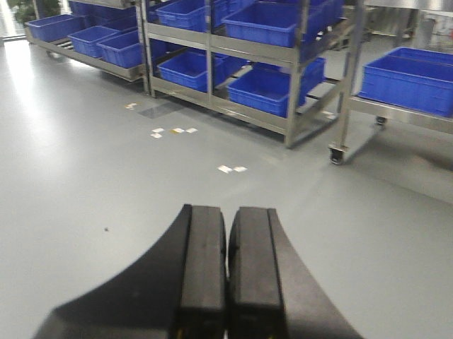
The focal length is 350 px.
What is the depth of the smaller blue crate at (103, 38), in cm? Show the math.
Physical size ≈ 42.8 cm
Opposite edges: (74, 49), (120, 33)
Size in pixels = √((120 − 74)² + (49 − 33)²) = 49 px
Depth = focal length × physical size / size in pixels = 350 × 42.8 / 49 = 305.7 cm
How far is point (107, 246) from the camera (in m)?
1.384
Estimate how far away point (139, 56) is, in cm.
271.6
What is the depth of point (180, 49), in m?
2.726
